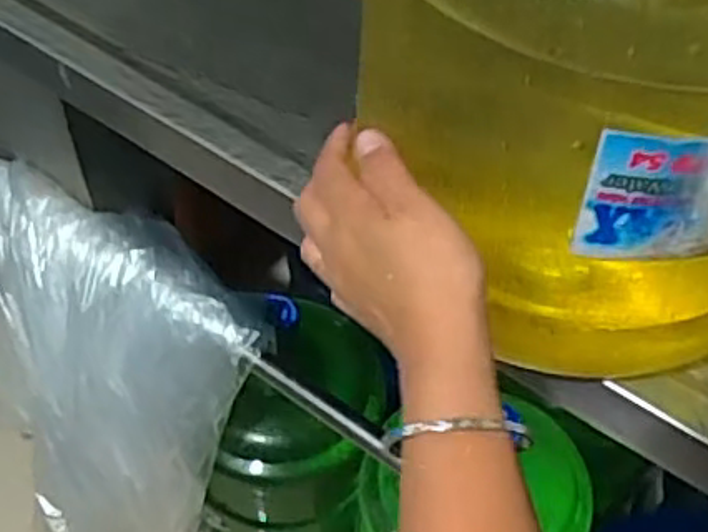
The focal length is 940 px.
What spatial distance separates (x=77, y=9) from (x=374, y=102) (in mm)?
309

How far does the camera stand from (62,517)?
3.481ft

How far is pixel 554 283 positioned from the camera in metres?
0.498

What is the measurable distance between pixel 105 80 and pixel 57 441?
49.5 cm

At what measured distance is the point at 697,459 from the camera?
1.635 ft

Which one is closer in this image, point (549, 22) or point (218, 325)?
point (549, 22)

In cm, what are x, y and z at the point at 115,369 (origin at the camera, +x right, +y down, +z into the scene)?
(-24.1, 10.5, 94.5)

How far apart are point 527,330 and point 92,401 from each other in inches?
24.81

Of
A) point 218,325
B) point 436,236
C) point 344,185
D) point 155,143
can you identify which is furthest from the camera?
point 218,325

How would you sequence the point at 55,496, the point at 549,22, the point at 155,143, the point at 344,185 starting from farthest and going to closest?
the point at 55,496 > the point at 155,143 > the point at 344,185 > the point at 549,22

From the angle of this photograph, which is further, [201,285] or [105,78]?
[201,285]

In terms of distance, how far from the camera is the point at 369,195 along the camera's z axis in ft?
1.411

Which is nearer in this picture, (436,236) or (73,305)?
(436,236)

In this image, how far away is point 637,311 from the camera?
0.473 m

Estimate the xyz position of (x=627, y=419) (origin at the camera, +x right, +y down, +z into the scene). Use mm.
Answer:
(150, 84, 512)

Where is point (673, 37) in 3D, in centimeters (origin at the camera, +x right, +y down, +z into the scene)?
(11.3, -8.1, 33.4)

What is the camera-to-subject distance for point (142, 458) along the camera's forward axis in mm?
1025

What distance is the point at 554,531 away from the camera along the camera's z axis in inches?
38.18

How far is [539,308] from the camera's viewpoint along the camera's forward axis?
18.67 inches

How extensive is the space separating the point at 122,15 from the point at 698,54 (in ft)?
1.745

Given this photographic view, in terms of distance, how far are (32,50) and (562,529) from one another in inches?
27.02

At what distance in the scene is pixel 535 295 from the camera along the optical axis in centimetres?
49.5

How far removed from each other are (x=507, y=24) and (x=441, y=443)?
163mm
